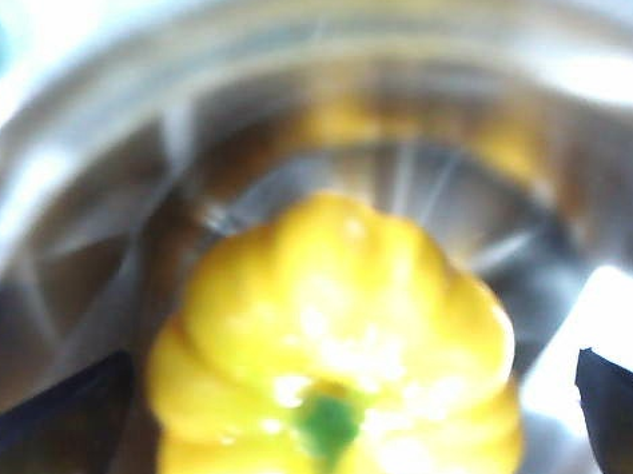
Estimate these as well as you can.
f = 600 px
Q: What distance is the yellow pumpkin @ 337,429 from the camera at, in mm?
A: 114 millimetres.
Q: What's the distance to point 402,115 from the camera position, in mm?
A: 186 millimetres.
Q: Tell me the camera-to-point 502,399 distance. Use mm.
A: 114 millimetres.
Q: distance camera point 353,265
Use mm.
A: 111 millimetres.
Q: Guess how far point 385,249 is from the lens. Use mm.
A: 113 millimetres.
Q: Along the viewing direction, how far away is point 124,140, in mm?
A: 169 millimetres.
